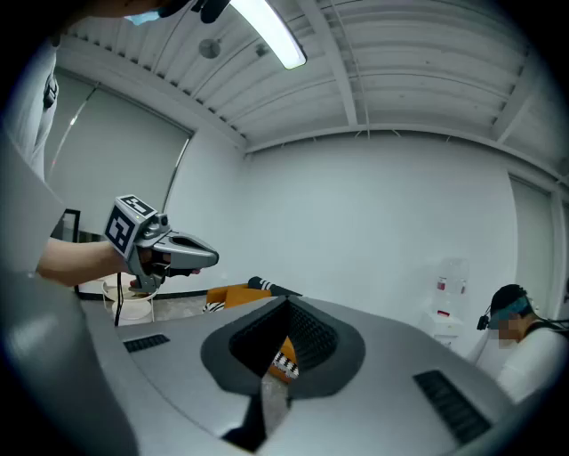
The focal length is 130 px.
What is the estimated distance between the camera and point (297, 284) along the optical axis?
58.47 inches

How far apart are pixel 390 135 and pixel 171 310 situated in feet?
11.645

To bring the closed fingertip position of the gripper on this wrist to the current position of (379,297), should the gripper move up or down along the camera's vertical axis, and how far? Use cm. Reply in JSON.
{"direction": "down", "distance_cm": 60.3}

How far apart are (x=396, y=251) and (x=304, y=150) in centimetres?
177.7

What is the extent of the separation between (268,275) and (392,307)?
4.782ft

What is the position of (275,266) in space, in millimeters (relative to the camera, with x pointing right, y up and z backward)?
(-145, -502, -1695)

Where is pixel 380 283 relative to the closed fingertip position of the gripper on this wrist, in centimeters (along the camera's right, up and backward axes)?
(88.6, -46.9, -95.0)

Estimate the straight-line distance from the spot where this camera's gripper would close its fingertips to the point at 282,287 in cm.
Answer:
159.0

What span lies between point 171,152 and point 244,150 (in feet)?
4.394

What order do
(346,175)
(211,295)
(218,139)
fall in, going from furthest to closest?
(218,139), (346,175), (211,295)

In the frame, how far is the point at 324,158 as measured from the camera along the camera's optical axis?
1647 mm

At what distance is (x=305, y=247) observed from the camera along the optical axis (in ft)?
5.046

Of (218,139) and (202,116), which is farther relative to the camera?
(218,139)

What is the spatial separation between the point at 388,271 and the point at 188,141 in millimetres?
3158

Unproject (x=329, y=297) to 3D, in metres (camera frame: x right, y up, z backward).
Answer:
(0.448, -0.728, -1.271)

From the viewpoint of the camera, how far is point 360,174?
1360mm

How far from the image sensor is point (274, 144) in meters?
2.090

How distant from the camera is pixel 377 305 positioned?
1.016 m

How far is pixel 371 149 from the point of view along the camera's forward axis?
4.372 feet

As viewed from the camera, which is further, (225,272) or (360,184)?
(225,272)

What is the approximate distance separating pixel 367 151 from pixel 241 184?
2.139 metres

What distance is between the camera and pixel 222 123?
73.07 inches

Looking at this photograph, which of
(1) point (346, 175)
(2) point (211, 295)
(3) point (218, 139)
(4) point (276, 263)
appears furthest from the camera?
(3) point (218, 139)

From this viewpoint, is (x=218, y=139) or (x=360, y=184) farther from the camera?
(x=218, y=139)

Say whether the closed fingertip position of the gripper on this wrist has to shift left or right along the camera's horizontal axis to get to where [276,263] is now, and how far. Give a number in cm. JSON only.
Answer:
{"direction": "left", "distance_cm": 11.4}

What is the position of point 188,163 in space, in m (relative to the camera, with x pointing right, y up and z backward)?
(-1.478, 0.980, -1.658)

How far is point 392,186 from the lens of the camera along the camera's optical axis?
1.153m
